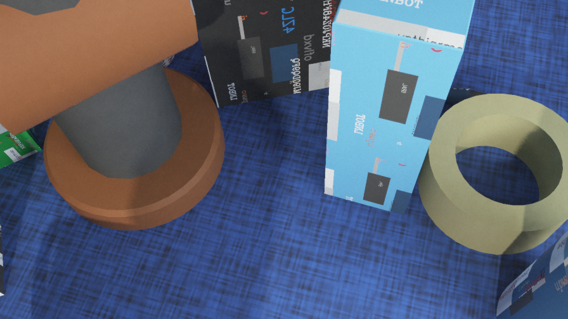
1. How far off is the point at (476, 175) from the box at (388, 93), in mm? Roughly is fine. Format: JSON
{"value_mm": 180}
2. need distance the point at (324, 99) to the point at (333, 216)
In mm, please. Roughly is fine. Format: JSON
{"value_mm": 113}
3. Which is further off, the point at (56, 158) or the box at (388, 93)? Format: JSON
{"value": "point at (56, 158)"}
4. Depth of the point at (476, 175) from the viewer, in mm? Roughly is fine. Format: JSON
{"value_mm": 457}
5. Distance from the point at (446, 36) to the point at (56, 158), in mm? Roughly is fine. Format: JSON
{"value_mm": 313}
